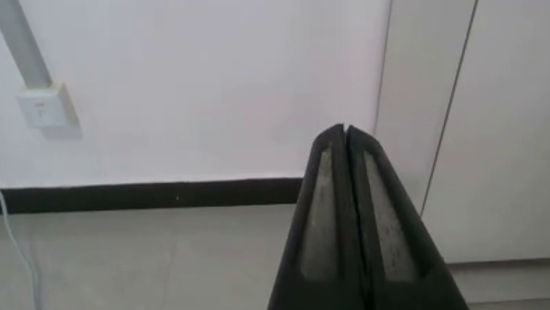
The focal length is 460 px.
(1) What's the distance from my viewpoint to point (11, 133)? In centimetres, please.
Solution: It's about 91.8 cm away.
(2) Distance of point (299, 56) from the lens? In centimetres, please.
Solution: Point (299, 56) sits about 84.3 cm away.
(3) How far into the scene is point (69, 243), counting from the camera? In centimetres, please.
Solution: 99.5 cm or so.
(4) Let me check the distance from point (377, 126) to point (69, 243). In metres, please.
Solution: My estimate is 0.701 m.
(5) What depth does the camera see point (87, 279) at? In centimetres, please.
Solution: The camera is 94.1 cm from point (87, 279).
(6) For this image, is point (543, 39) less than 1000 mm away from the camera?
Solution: yes
